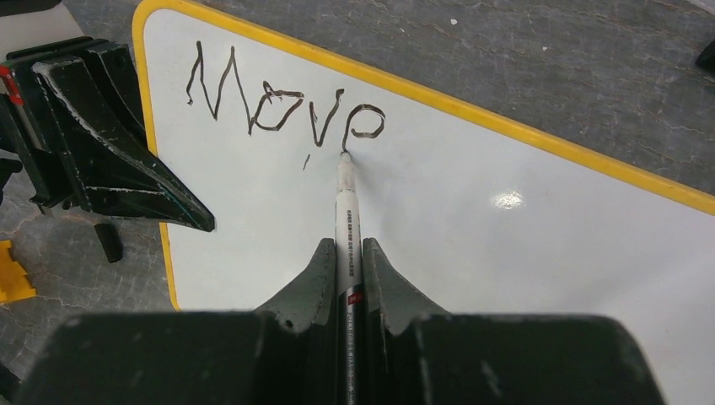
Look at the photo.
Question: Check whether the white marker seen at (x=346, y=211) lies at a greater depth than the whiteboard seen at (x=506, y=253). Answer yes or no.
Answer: no

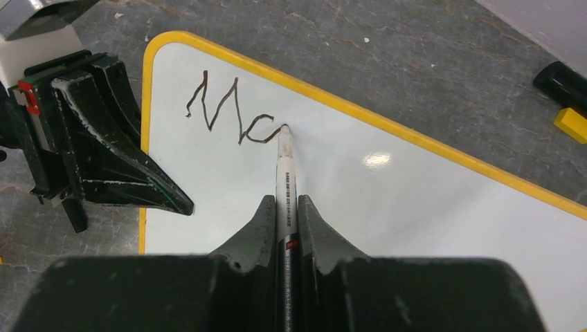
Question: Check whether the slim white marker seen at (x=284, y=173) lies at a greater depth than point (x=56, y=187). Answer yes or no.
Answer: no

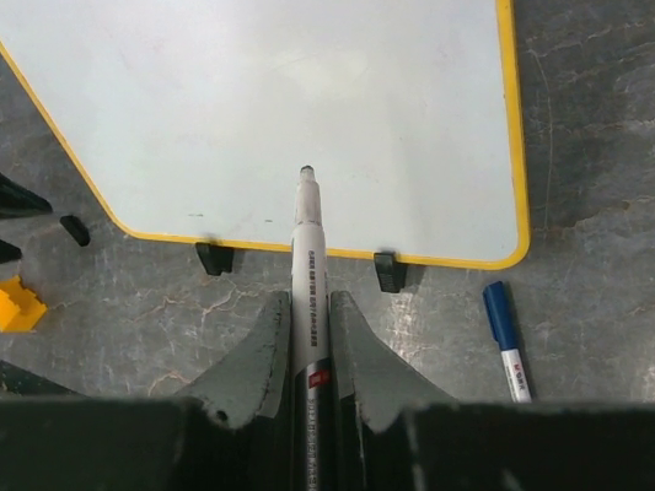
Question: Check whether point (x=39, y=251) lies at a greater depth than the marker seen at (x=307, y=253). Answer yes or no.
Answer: yes

